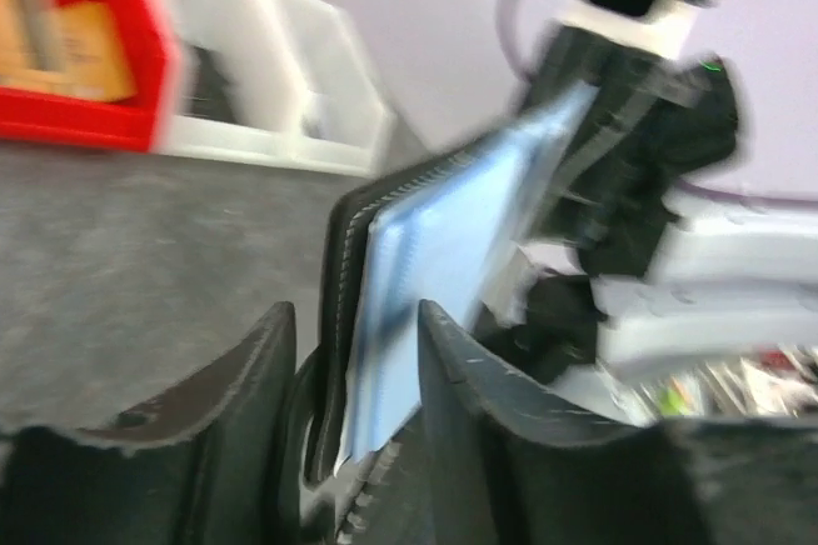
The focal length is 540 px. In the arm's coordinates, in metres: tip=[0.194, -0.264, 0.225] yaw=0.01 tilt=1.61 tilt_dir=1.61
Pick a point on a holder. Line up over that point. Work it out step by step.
Holder: pixel (449, 231)
Where the gripper would land: (356, 313)
Offset right in the image ~ 0.006 m
Offset up in the image ~ 0.012 m
Image right, in the arm's axes = (cos(yaw), sin(yaw)) = (cos(0.01), sin(0.01)) = (1.000, 0.010)
Image up, in the arm's axes = (-sin(yaw), cos(yaw)) = (-0.010, 1.000)
Move = offset right * image right + offset up * image up = 0.006 * (1.000, 0.010) + 0.012 * (-0.010, 1.000) = (0.006, 0.012) m
Target = tip + move = (0.194, -0.264) + (0.006, 0.012) = (0.200, -0.252) m
Distance to move = sqrt(0.006**2 + 0.012**2) = 0.013 m
Already lined up (within 0.02 m)? 0.013 < 0.02, so yes
